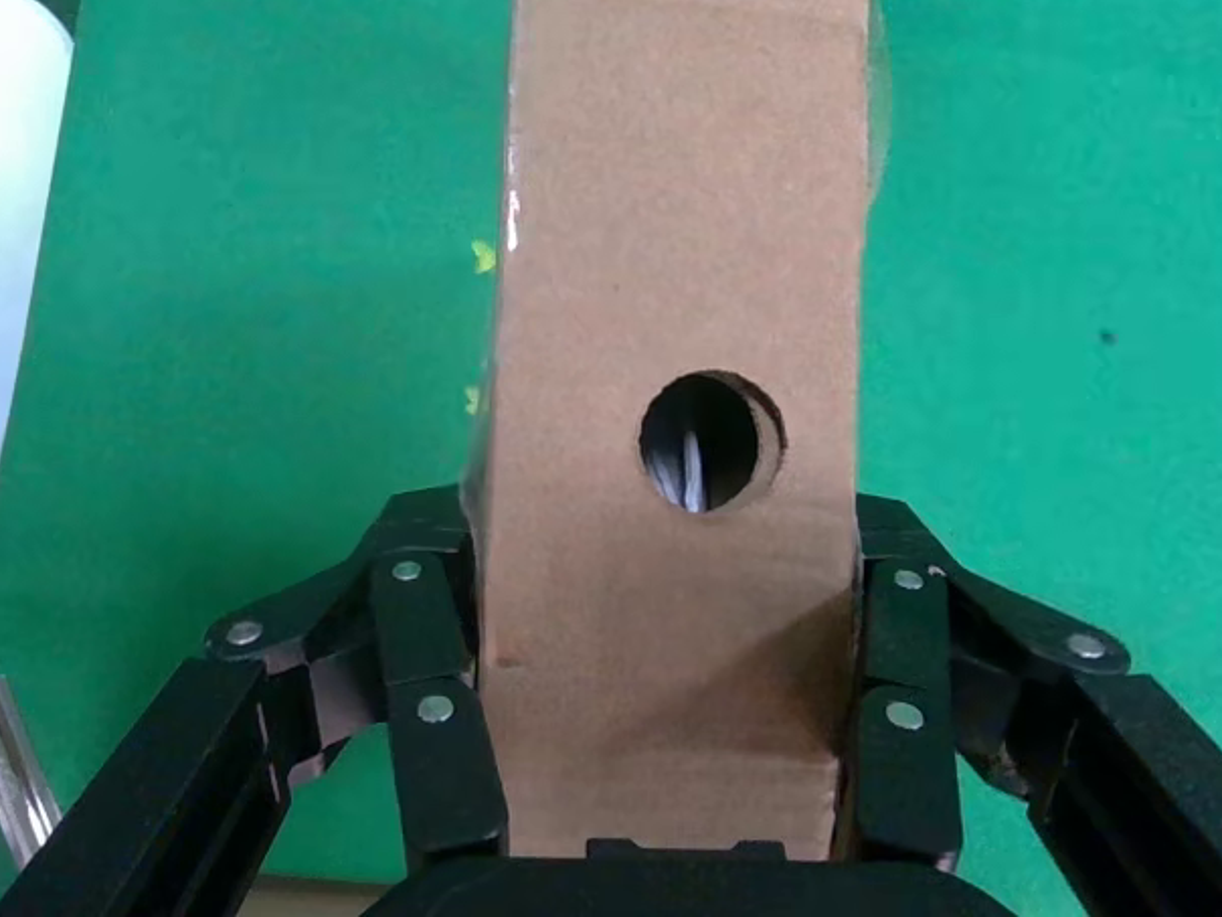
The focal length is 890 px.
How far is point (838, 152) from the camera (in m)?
0.120
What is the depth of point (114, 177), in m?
0.373
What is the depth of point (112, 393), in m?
0.367
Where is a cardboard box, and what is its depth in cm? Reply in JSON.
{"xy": [688, 177], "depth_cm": 11.9}
